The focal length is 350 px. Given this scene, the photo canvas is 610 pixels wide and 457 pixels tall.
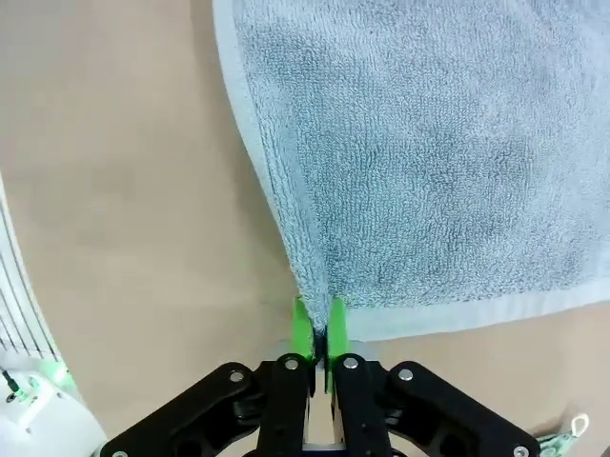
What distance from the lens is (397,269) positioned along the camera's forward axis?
0.502 ft

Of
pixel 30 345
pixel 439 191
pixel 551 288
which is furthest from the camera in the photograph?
pixel 30 345

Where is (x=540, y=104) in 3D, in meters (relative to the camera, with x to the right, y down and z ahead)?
(0.109, -0.061, 0.127)

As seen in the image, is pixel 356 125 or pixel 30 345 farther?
pixel 30 345

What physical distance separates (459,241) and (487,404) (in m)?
0.138

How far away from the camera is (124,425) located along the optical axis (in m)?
0.201

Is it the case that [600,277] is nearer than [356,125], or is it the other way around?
[356,125]

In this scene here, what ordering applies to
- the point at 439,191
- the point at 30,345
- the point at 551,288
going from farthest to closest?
the point at 30,345, the point at 551,288, the point at 439,191

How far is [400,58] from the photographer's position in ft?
0.401

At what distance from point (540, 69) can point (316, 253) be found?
5.35 inches

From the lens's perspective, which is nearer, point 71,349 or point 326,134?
point 326,134

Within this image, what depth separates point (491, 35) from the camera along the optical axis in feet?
0.382

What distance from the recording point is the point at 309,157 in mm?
137

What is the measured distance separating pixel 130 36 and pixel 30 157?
0.081 m

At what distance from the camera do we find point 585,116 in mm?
127

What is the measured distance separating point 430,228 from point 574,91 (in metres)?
0.104

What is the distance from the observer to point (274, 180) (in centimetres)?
13.4

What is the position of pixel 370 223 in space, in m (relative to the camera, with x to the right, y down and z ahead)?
(0.027, -0.005, 0.146)

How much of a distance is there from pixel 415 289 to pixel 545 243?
77 millimetres

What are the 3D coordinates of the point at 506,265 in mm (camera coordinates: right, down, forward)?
(101, 15, 155)

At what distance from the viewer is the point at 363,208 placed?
14.4 centimetres

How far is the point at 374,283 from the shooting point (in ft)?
0.509

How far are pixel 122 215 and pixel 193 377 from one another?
100 millimetres
